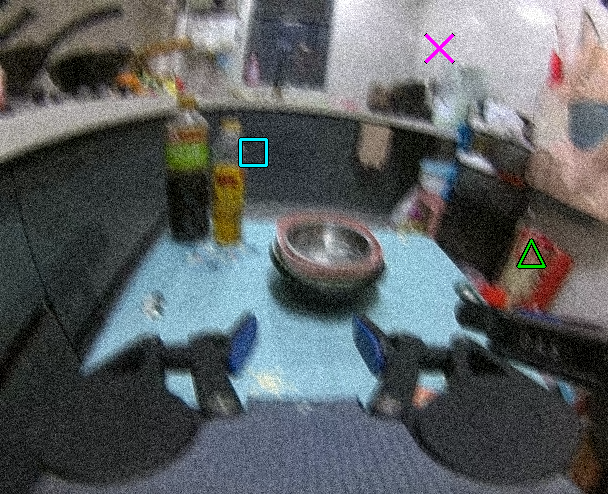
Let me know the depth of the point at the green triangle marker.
Somewhere near 0.88 m.
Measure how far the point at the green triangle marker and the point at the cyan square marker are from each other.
1.61 m or so.
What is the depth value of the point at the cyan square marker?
Approximately 1.69 m.
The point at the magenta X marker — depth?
1.54 m from the camera.
